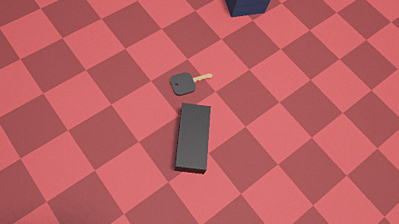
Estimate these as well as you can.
- Going by depth from the camera, is the key at (185, 83) the nearer one relative to the surface at (40, 156)? (yes/no)
- no
- What distance is the surface at (315, 82) from the camera at? No need to be exact. Answer in a sentence.
- The estimated depth of the surface at (315, 82) from the camera is 429 mm.
- Out of the surface at (98, 212) and the surface at (24, 70), which is closer in? Answer in a sentence.
- Looking at the surface at (98, 212) and the surface at (24, 70), what sits nearer the lens is the surface at (98, 212).
- the surface at (106, 144) further from lens than the surface at (62, 4)
(yes/no)
- no
- In this picture, how far from the camera is the block at (192, 139)? No need to be exact. Answer in a sentence.
- The camera sees the block at (192, 139) at a depth of 352 mm.
- is the surface at (290, 166) closer than 300 mm to the camera
(yes/no)
- no
- distance from the block at (192, 139) to the key at (185, 83)? No need to be exact. Answer in a sentence.
- Going straight from the block at (192, 139) to the key at (185, 83) covers 79 mm.
